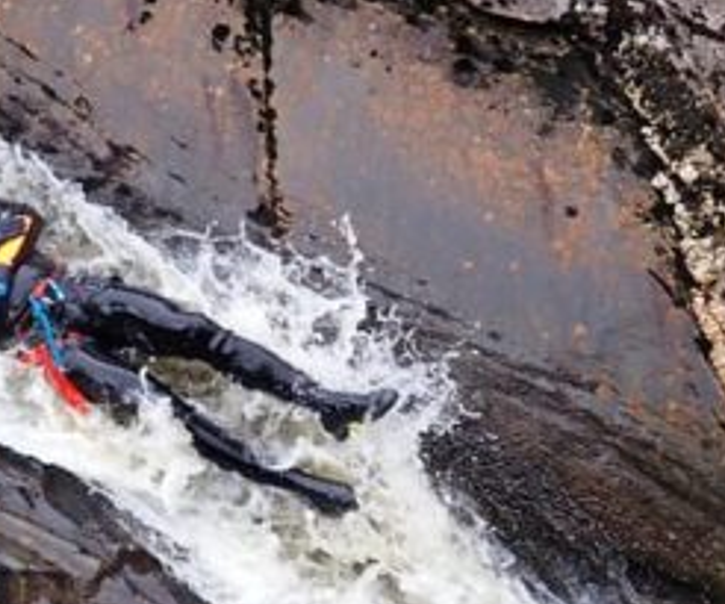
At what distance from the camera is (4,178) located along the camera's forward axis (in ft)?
25.5

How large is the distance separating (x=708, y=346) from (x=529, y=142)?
1167 millimetres

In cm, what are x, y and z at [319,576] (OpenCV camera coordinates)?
(-18, 114, 681)

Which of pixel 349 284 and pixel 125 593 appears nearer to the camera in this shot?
pixel 125 593

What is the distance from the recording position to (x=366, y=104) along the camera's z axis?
7.44 m

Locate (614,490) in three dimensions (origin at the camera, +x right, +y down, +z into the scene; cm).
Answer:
(108, 81, 716)

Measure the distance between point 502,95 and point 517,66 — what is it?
0.47 ft

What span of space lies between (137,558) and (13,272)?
1.52 meters

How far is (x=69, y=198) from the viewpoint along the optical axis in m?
7.71

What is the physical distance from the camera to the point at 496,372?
23.9 feet

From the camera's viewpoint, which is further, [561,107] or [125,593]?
[561,107]

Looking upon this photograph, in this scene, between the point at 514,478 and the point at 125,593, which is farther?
the point at 514,478

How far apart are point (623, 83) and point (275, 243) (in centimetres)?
168

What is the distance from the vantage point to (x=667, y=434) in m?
7.10

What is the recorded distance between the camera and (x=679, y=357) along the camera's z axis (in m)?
7.08

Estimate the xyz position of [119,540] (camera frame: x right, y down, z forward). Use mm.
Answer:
(-951, 935, 6376)

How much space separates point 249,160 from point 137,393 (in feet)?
4.04

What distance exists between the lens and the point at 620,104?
715 centimetres

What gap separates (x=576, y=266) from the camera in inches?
284

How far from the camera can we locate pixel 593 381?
7178 millimetres

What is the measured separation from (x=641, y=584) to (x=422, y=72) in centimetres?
243
